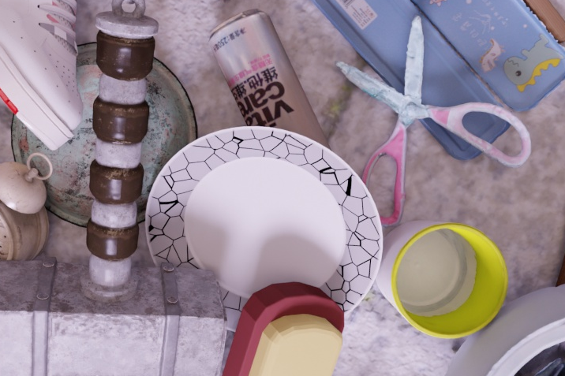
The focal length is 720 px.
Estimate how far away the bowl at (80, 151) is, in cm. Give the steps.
Edge pixels: (171, 70), (47, 209)
Actual span across the line of sight ≈ 15.3 cm
Apparent span = √((171 - 47)² + (209 - 70)²) = 186 px
Distance from the camera = focal length × actual span / apparent span = 720 × 15.3 / 186 = 59.2 cm
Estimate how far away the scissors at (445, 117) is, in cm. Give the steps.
Edge pixels: (337, 63), (529, 154)
Actual span across the line of sight ≈ 17.1 cm
Apparent span = √((529 - 337)² + (154 - 63)²) = 212 px
Distance from the camera = focal length × actual span / apparent span = 720 × 17.1 / 212 = 58.1 cm
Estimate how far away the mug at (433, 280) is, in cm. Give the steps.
Edge pixels: (376, 279), (508, 279)
Actual span across the line of sight ≈ 10.2 cm
Apparent span = 508 - 376 = 132 px
Distance from the camera = focal length × actual span / apparent span = 720 × 10.2 / 132 = 55.6 cm
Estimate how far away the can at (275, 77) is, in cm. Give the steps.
Edge pixels: (260, 10), (323, 145)
Actual span across the line of sight ≈ 12.0 cm
Apparent span = √((323 - 260)² + (145 - 10)²) = 149 px
Distance from the camera = focal length × actual span / apparent span = 720 × 12.0 / 149 = 58.0 cm
